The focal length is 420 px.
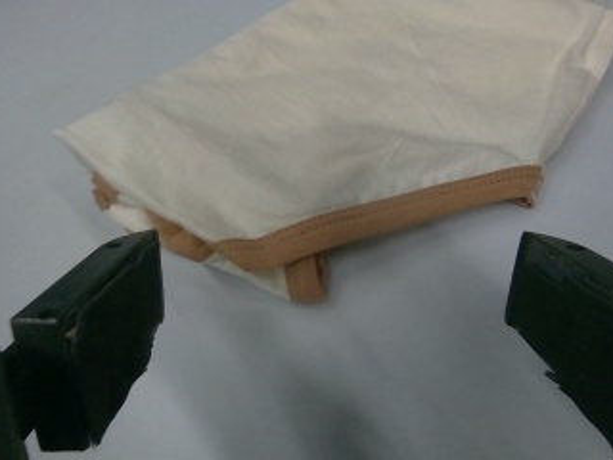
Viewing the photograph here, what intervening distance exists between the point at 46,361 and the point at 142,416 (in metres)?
0.09

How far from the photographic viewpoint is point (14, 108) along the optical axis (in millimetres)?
213

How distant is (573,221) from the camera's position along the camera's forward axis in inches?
6.47

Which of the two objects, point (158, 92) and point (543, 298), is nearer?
point (543, 298)

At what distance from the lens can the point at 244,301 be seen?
0.15 meters

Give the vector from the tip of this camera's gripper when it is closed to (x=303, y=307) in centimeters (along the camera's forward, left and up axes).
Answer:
(3.8, 0.6, -2.2)

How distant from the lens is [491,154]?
0.18 meters

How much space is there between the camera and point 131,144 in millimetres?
156

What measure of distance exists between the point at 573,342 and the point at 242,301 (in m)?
0.10

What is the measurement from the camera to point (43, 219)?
0.17 meters

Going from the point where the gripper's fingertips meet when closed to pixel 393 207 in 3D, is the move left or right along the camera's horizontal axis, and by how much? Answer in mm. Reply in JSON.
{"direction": "right", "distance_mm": 26}

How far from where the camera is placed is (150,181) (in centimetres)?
15.0

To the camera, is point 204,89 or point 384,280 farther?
point 204,89

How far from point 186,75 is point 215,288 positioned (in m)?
0.12

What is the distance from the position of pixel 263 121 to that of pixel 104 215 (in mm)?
82

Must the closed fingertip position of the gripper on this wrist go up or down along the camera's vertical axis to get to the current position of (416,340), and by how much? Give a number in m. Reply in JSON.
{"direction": "down", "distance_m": 0.031}

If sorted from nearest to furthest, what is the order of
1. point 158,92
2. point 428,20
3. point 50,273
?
point 50,273, point 158,92, point 428,20

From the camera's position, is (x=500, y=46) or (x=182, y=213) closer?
(x=182, y=213)

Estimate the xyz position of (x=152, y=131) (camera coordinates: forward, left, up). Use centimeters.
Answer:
(16.0, 6.0, 3.8)

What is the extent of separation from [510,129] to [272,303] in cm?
13.2

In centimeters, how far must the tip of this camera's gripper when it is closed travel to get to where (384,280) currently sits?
5.0

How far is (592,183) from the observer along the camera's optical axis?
0.569ft

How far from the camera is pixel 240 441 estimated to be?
129 mm

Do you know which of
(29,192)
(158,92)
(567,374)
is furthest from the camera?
(158,92)

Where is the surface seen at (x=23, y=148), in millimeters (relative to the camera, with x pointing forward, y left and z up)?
(197, 138, 40)

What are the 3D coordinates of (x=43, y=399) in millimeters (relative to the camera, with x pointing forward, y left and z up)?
(62, 41, -26)

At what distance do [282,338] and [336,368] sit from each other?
0.069 ft
